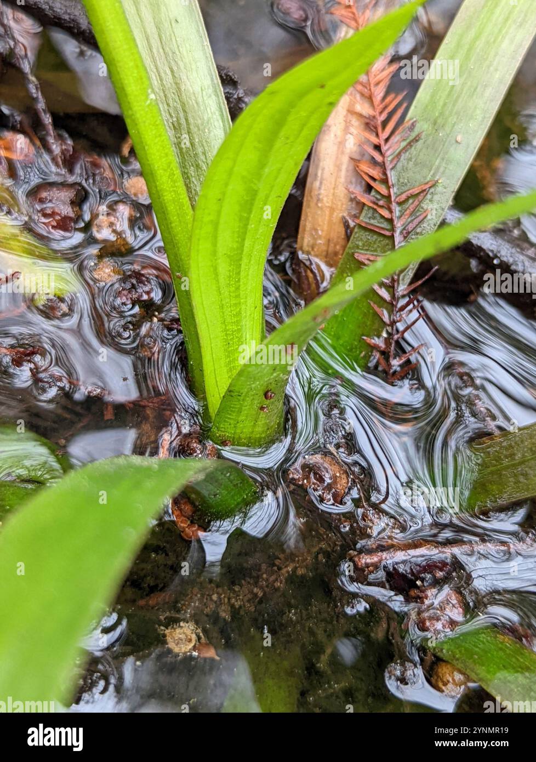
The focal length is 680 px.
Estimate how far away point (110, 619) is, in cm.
15.5
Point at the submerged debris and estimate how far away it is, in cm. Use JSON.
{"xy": [322, 477], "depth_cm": 18.8}
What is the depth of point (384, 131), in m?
0.185
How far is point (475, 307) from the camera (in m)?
0.221
